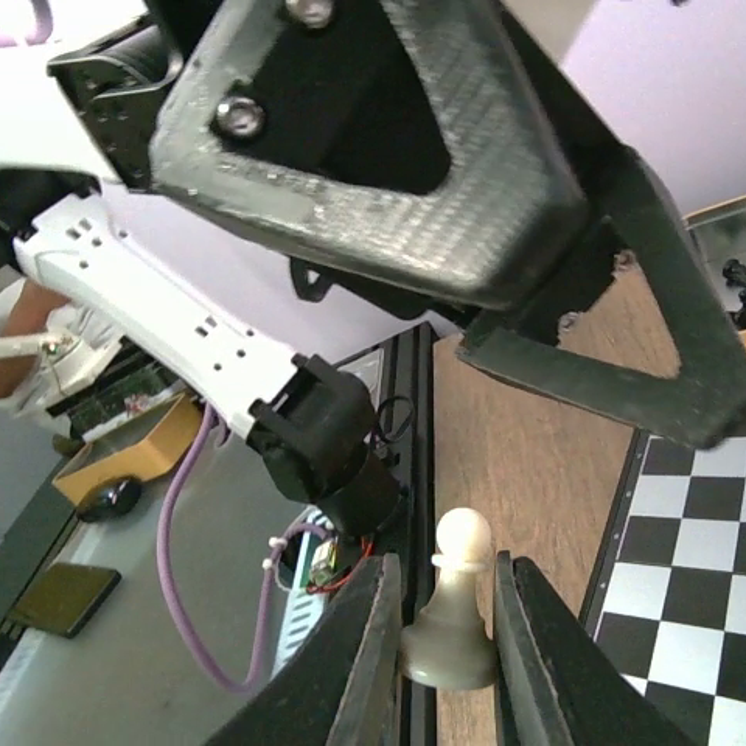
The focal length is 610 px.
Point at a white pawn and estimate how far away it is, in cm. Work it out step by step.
Location: (448, 651)
Edge pixels: (448, 512), (448, 689)
Size in pixels = 689 - 512 = 177 px
Actual size ≈ 2.7 cm
Depth = focal length · actual size / size in pixels = 610 · 2.7 / 177 = 9.3 cm
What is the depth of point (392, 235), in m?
0.078
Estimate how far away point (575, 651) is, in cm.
6.1
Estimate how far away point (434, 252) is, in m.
0.073
